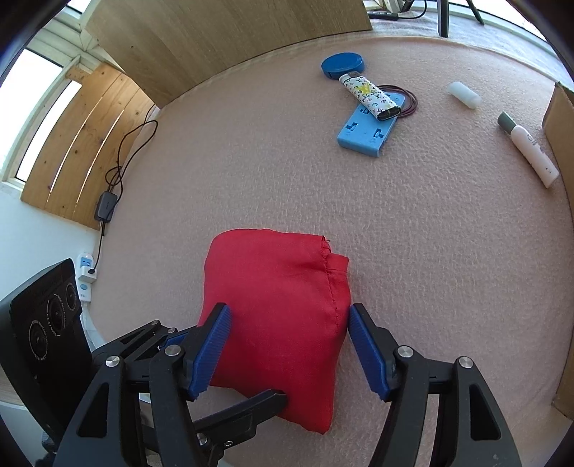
I want to know how far the point at (309, 152) is from the camera. (Unit: centimetres)
Answer: The point at (309, 152) lies at roughly 17.7cm from the camera.
21cm — is the point at (130, 89) closer than that to the camera? Reply YES or NO.
Answer: NO.
Which is further off, the point at (307, 384) or the point at (150, 286)?
Answer: Given the point at (307, 384) and the point at (150, 286), the farther one from the lens is the point at (150, 286).
How far does the point at (267, 359) lie from the point of view of this shot in centimetres?
Answer: Measured from the camera, the point at (267, 359) is 11.0cm away.
Looking at this photo, what's the depth of the point at (224, 249) in centimetres?
Answer: The camera is separated from the point at (224, 249) by 14.2cm.
What's the distance from my viewpoint to the point at (186, 164) in centimetres?
Answer: The z-distance from the camera to the point at (186, 164) is 26.7cm.
Distance, the point at (267, 359) to the point at (224, 249) in centimetres?
Answer: Measured in 3D, the distance from the point at (267, 359) to the point at (224, 249) is 7.4cm.
